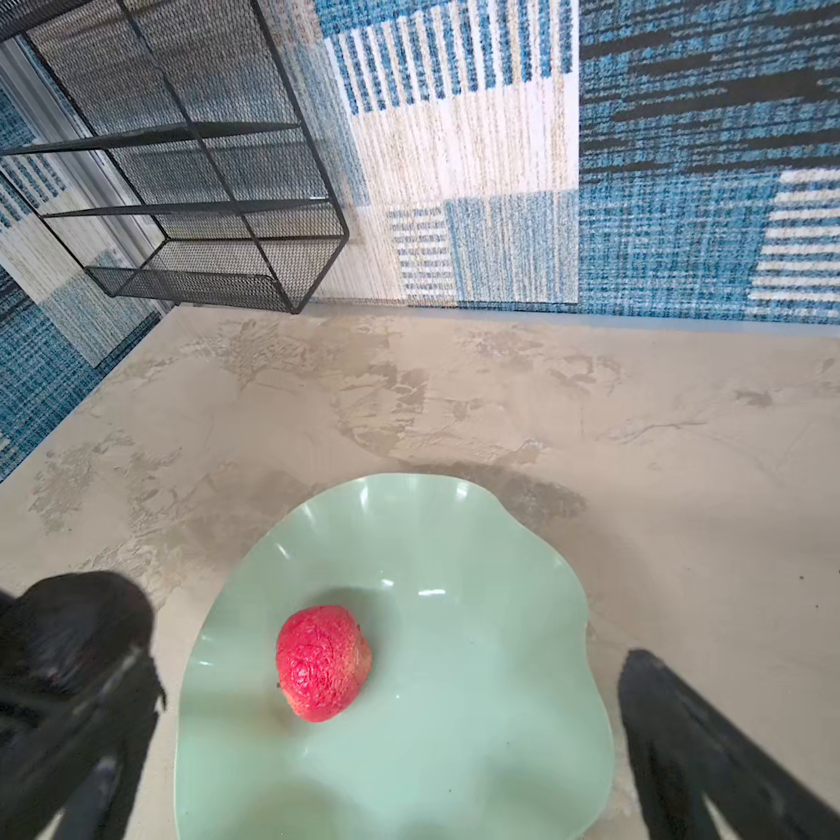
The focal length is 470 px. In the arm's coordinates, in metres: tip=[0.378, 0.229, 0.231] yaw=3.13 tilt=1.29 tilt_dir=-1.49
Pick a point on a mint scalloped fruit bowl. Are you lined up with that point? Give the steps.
Mint scalloped fruit bowl: at (468, 747)
Spot straight below the gripper: (494, 825)
Offset right in the picture ≈ -0.012 m
Offset up in the picture ≈ 0.036 m
Picture right, in the arm's axes = (cos(yaw), sin(yaw)) = (cos(3.13), sin(3.13)) = (-1.000, 0.012)
Picture up, in the arm's axes = (-sin(yaw), cos(yaw)) = (-0.012, -1.000)
Move = offset right · picture right + offset up · picture up = -0.012 · (-1.000, 0.012) + 0.036 · (-0.012, -1.000) = (0.012, -0.036) m
New position = tip + move = (0.378, 0.229) + (0.012, -0.036) = (0.390, 0.193) m
Length of the move = √(0.012² + (-0.036)²) = 0.038 m
Lined up (within 0.02 m)? 0.038 ≥ 0.02, so no
